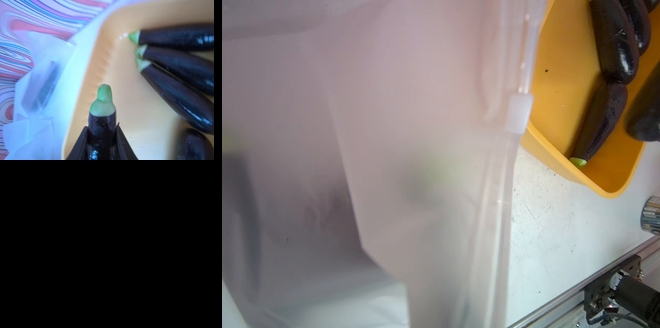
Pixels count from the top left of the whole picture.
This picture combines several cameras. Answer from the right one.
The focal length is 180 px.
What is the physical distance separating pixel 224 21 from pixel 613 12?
1.430ft

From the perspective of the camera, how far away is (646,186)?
424mm

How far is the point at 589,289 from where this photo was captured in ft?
1.23

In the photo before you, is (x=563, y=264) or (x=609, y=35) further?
(x=563, y=264)

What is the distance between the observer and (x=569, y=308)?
36.8 cm

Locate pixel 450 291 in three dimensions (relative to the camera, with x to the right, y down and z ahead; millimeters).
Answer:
(12, 158, 245)

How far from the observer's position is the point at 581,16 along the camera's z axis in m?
0.27

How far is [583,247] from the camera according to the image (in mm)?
360

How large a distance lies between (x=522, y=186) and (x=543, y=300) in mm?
218

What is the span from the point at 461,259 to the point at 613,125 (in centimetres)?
29.3

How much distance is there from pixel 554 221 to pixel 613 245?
0.715ft

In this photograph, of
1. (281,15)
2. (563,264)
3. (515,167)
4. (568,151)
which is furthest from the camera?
(563,264)

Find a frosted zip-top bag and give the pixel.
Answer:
[406, 113]

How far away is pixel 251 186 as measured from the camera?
0.14 metres

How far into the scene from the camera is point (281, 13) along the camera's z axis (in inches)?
5.53

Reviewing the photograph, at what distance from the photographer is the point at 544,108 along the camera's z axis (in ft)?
0.88

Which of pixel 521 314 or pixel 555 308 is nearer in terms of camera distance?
pixel 521 314

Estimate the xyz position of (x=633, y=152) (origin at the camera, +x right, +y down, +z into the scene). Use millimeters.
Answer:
(275, -15, 259)
